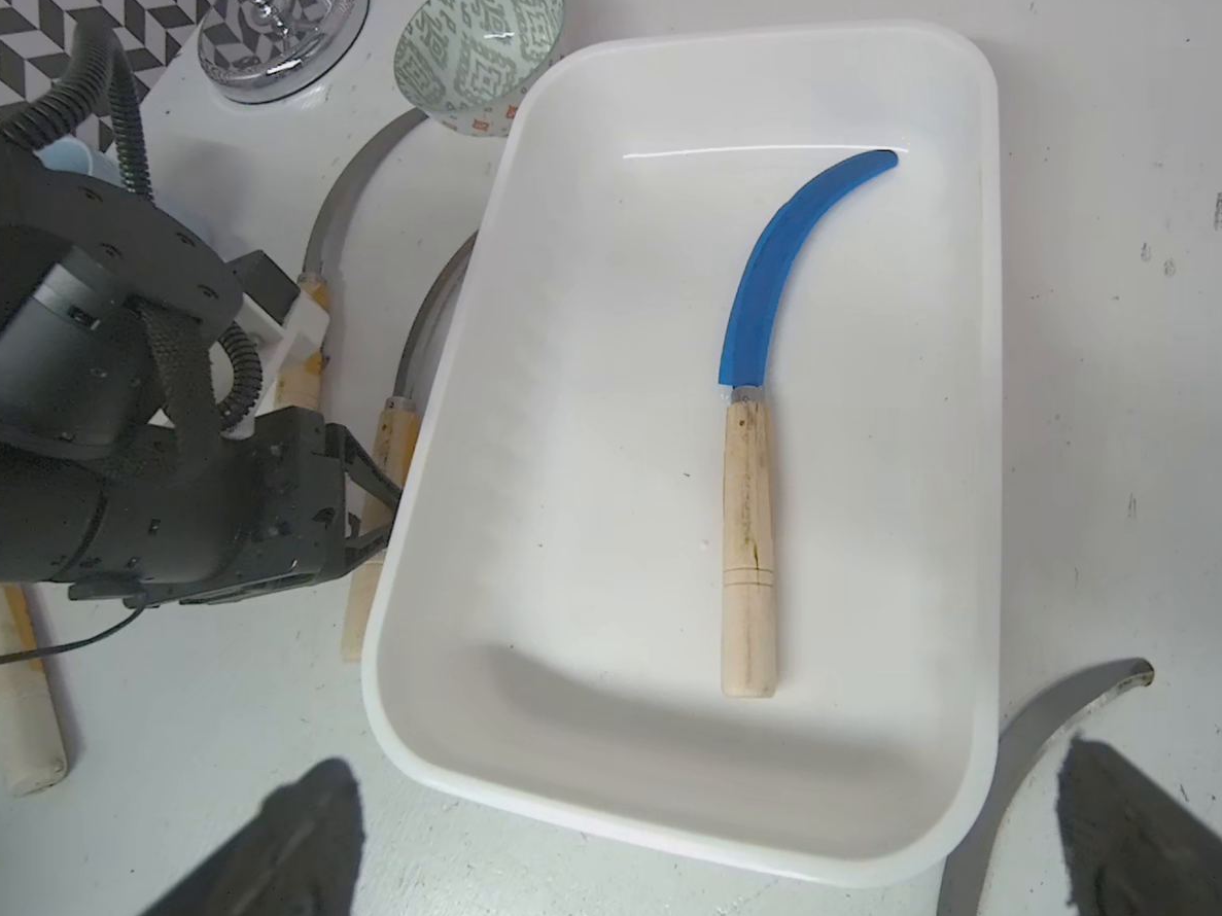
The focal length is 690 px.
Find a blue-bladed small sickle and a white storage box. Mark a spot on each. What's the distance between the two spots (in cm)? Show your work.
Blue-bladed small sickle: pixel (749, 412), depth ≈ 34.1 cm
White storage box: pixel (589, 496), depth ≈ 35.7 cm
Gap across the image ≈ 9.1 cm
Depth gap = 35.7 - 34.1 = 1.6 cm
Distance = sqrt(gap across the image^2 + depth gap^2) = sqrt(9.1^2 + 1.6^2) = 9.2 cm
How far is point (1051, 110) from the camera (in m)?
0.395
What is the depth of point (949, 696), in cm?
28.6
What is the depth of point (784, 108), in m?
0.396
